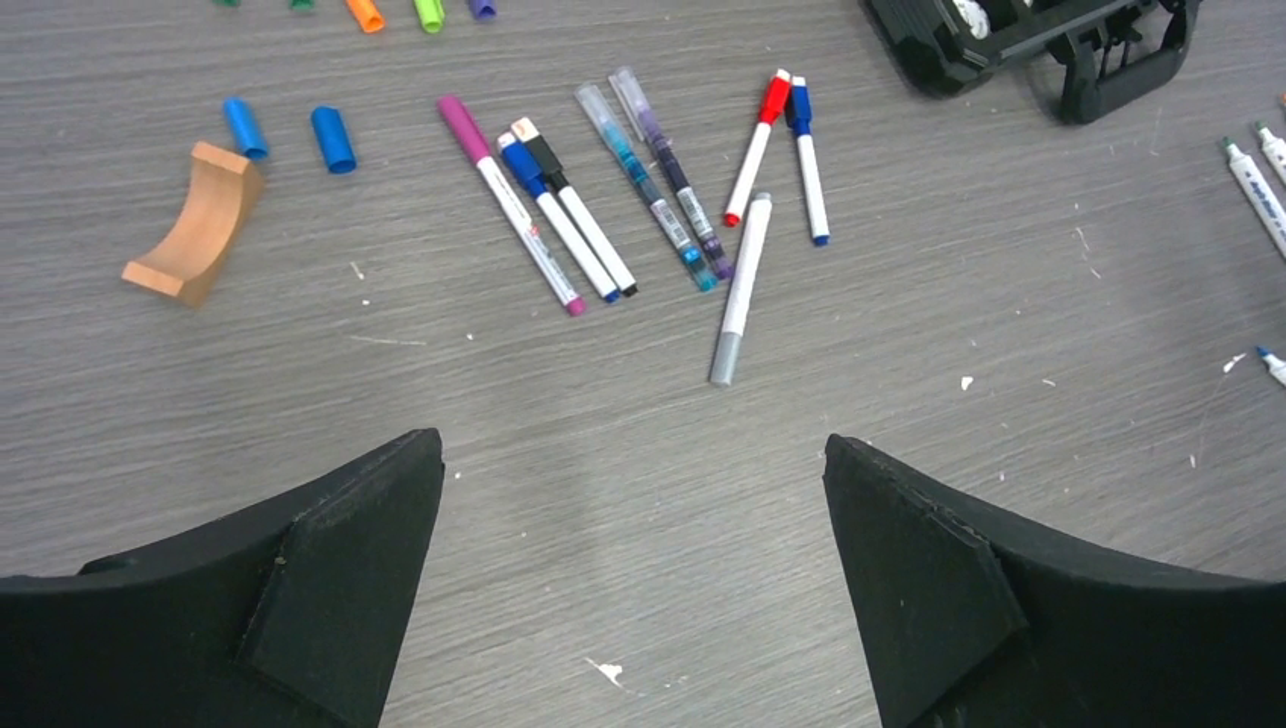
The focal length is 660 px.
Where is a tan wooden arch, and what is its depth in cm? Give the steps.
Pixel: (196, 220)
Edges: (159, 293), (239, 154)
Apparent size = √((239 - 159)² + (293 - 154)²) = 160 px
Physical size ≈ 7.6 cm
Depth = focal length · physical size / apparent size = 660 · 7.6 / 160 = 31.4 cm
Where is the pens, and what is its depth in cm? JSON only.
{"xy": [637, 182], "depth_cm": 38.2}
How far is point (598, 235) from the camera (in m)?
0.366
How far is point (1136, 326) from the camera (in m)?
0.460
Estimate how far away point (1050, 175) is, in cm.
46.7
